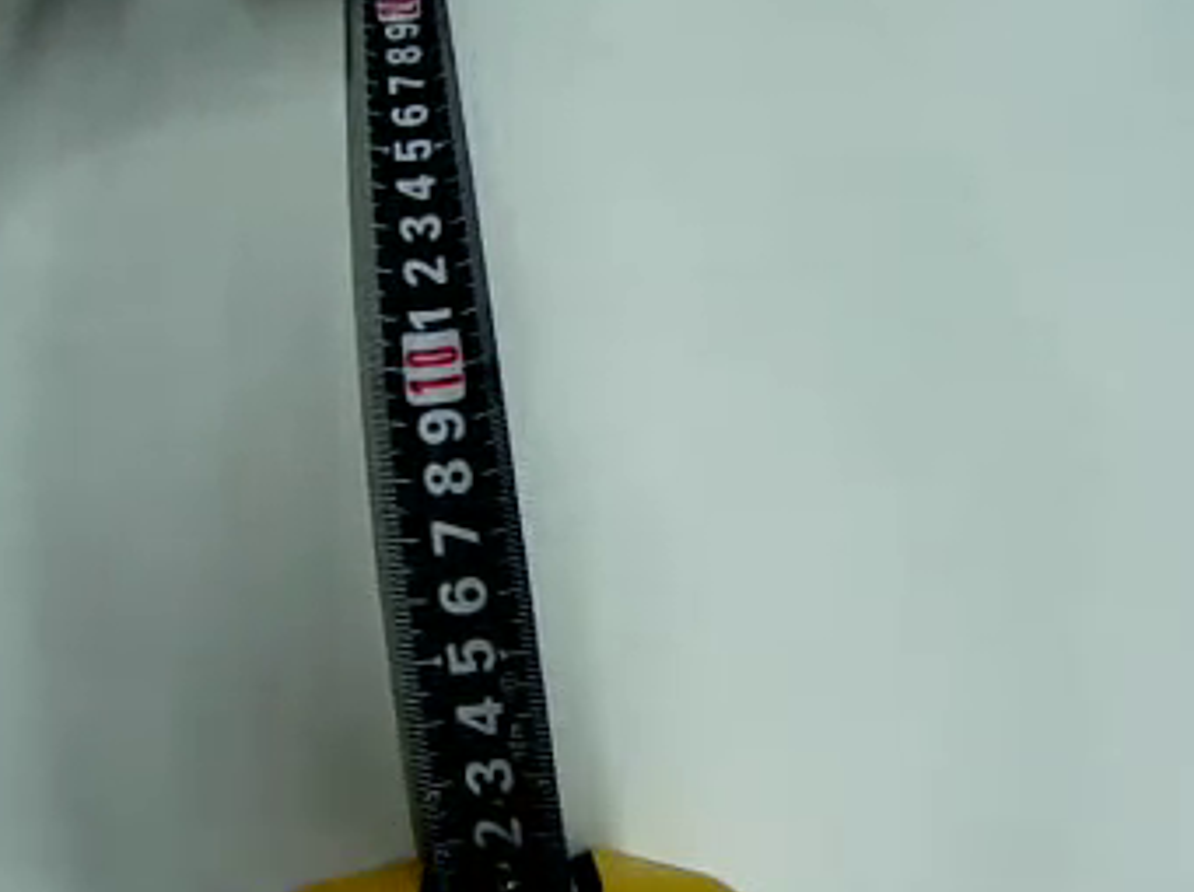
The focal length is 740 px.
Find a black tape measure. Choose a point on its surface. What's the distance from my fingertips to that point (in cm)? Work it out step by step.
Where the fingertips would meet: at (538, 851), depth ~ 12.5 cm
Black tape measure: at (442, 470), depth ~ 11.6 cm
Ahead = object depth - fingertip depth = 11.6 - 12.5 = -0.9 cm
Right of the fingertips ~ -1.6 cm
Down from the fingertips ~ -6.9 cm
Total distance = sqrt(ahead**2 + right**2 + down**2) = sqrt((-0.9)**2 + (-1.6)**2 + (-6.9)**2) = 7.1 cm
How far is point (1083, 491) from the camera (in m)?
0.132
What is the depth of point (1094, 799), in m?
0.121
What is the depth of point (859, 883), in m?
0.122
